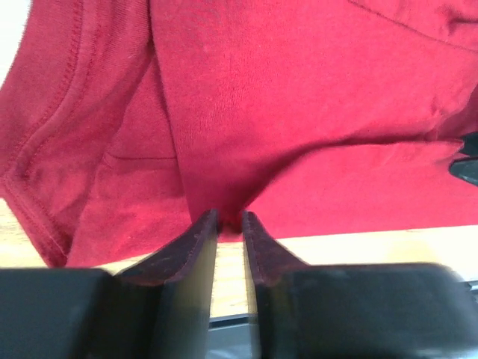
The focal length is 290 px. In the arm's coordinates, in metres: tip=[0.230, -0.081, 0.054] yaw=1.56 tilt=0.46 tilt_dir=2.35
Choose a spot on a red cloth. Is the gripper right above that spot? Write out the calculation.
Red cloth: at (312, 115)
Going straight down, the gripper lands at: (210, 177)
Error right in the image ~ 0.066 m
Error up in the image ~ 0.033 m
Image right, in the arm's axes = (cos(yaw), sin(yaw)) = (cos(1.56), sin(1.56)) = (0.011, 1.000)
Image up, in the arm's axes = (-sin(yaw), cos(yaw)) = (-1.000, 0.011)
Move = error right * image right + error up * image up = 0.066 * (0.011, 1.000) + 0.033 * (-1.000, 0.011) = (-0.032, 0.066) m
Goal = tip + move = (0.230, -0.081) + (-0.032, 0.066) = (0.198, -0.015) m
Distance to move = sqrt((-0.032)**2 + 0.066**2) = 0.073 m
Lined up (within 0.02 m)? 0.073 >= 0.02, so no
